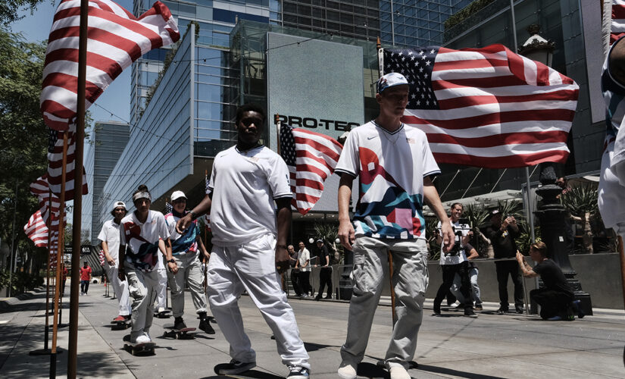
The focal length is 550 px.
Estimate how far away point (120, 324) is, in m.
9.055
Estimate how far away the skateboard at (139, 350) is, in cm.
563.7
